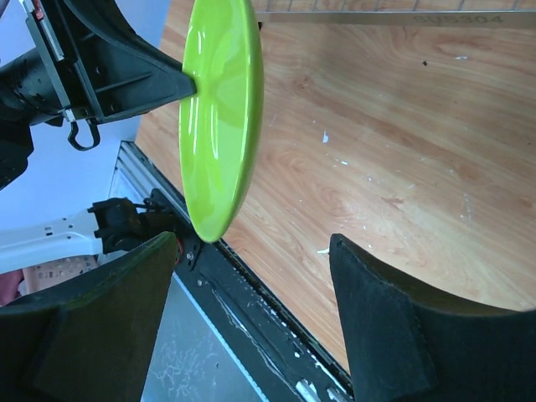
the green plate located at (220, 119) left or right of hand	left
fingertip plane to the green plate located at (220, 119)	9.4 centimeters
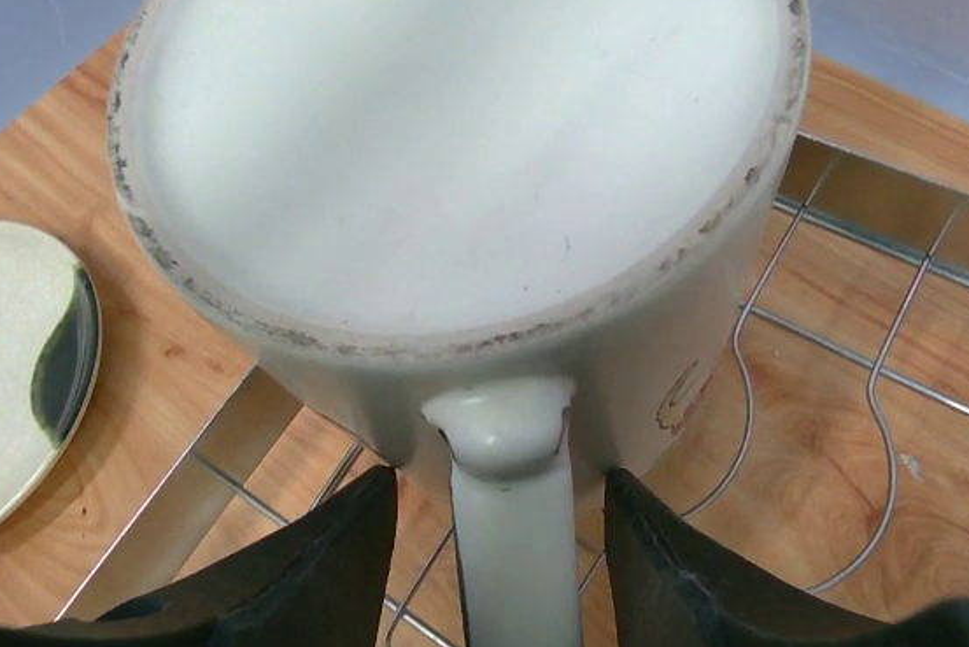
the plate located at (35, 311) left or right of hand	left
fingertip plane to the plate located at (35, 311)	13.2 centimeters
